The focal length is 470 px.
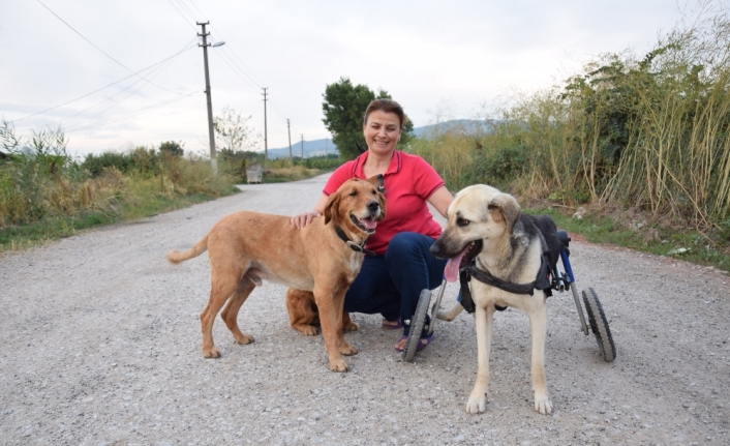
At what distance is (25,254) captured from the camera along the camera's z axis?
24.6 ft

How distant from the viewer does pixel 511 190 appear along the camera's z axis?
43.0 ft

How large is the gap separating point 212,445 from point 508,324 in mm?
2766

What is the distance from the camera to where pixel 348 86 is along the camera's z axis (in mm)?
45188

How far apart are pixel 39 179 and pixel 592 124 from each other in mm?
11790

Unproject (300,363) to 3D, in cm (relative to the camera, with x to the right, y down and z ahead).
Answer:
(-48, 105, 353)

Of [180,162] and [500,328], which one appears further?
[180,162]

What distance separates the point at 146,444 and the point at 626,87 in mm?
9634

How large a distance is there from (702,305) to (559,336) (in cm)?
176

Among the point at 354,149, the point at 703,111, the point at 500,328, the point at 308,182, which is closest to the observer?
the point at 500,328

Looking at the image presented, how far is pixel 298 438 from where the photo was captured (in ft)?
8.31

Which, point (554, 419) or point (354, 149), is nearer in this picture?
point (554, 419)

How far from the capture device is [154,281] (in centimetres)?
586

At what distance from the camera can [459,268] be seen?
2846 mm

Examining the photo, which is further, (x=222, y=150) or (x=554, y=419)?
(x=222, y=150)

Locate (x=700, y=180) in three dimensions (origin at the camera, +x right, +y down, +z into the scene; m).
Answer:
(4.86, -0.61, 6.86)

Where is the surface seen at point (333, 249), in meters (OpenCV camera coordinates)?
(-0.24, 0.20, 3.56)

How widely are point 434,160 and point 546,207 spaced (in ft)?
24.2

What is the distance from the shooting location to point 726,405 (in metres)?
2.74

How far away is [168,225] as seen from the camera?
35.9 ft

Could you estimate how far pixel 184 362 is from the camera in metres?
3.54

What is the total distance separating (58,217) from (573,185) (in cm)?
1118

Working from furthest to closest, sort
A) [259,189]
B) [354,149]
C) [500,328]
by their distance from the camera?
1. [354,149]
2. [259,189]
3. [500,328]
